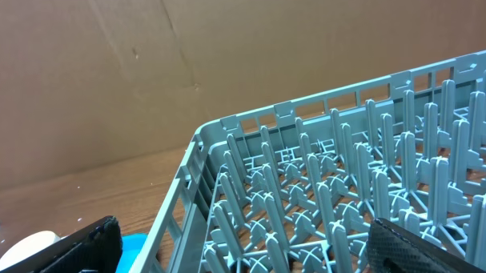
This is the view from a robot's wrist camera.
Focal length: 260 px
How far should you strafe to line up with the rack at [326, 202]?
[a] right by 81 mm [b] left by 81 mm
a

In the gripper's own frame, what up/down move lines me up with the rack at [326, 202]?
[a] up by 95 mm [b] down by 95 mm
b

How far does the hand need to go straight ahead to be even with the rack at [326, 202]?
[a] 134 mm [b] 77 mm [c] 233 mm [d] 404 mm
a

